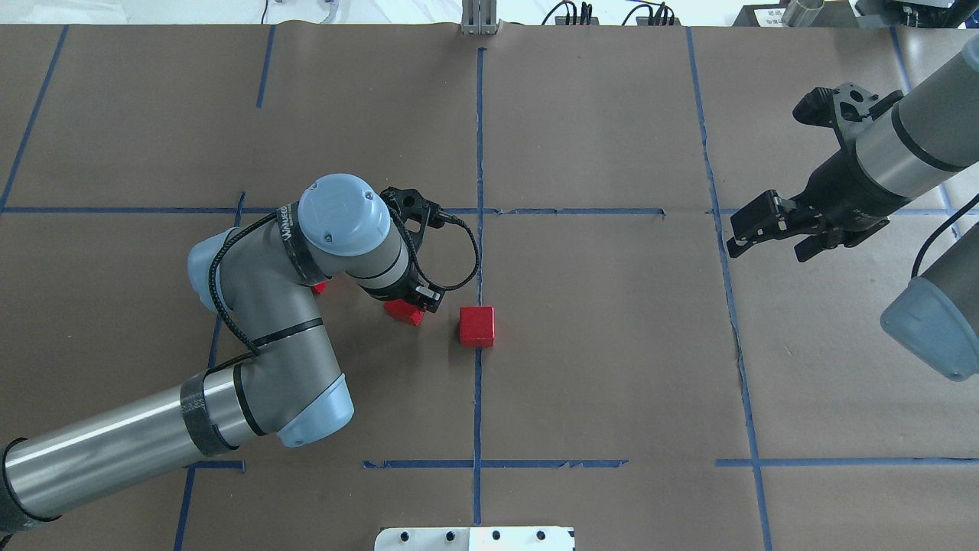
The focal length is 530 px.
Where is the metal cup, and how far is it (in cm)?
(799, 13), 107.6 cm
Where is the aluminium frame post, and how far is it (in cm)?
(479, 17), 99.0 cm
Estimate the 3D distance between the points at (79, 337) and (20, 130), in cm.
42.1
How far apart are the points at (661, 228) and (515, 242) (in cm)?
24.6
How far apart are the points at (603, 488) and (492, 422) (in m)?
0.177
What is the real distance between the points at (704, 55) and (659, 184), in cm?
30.2
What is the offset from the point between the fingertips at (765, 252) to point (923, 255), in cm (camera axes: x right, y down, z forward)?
12.2, 0.7, -8.0
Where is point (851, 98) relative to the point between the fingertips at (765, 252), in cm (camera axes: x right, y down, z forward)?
2.1, -14.1, -12.0
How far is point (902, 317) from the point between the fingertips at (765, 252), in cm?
21.5
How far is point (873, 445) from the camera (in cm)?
77.0
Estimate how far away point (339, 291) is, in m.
0.848
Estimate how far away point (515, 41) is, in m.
1.026
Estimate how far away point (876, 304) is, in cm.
84.8
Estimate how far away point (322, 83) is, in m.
0.986
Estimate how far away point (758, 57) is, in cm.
102.3
